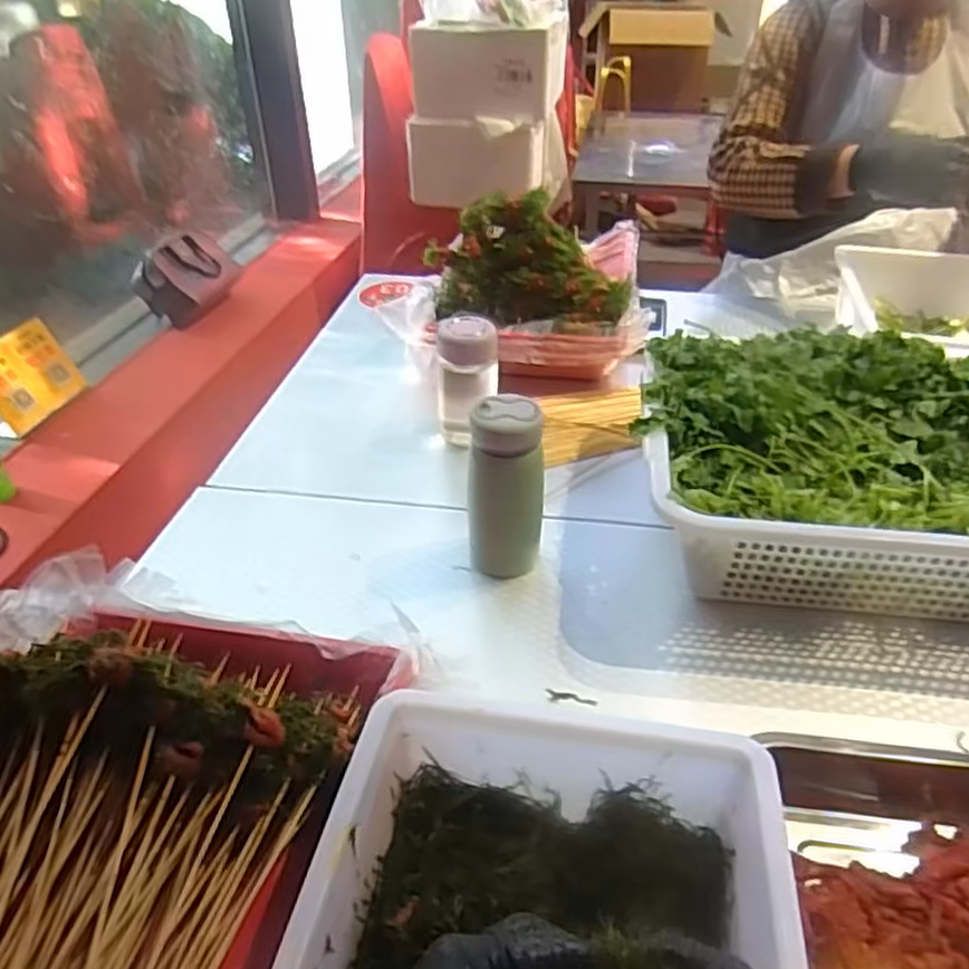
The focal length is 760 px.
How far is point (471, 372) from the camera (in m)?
0.800
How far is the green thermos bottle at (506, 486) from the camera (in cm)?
66.3
